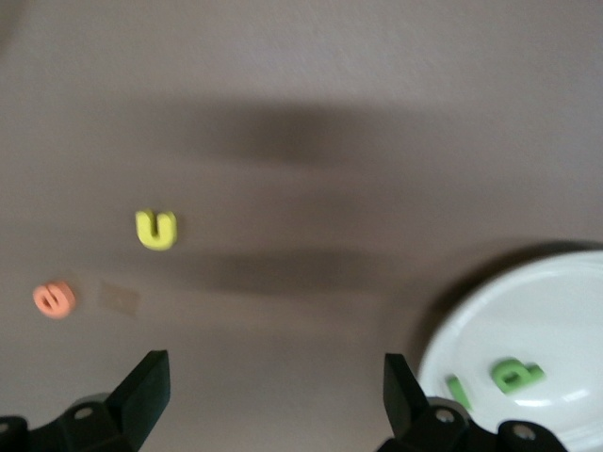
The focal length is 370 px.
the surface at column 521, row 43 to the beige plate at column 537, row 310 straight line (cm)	17.2
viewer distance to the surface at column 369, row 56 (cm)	20.6
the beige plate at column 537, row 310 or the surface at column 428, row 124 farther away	beige plate at column 537, row 310
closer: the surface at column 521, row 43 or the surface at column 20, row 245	surface at column 521, row 43
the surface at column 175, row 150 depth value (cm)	22.9
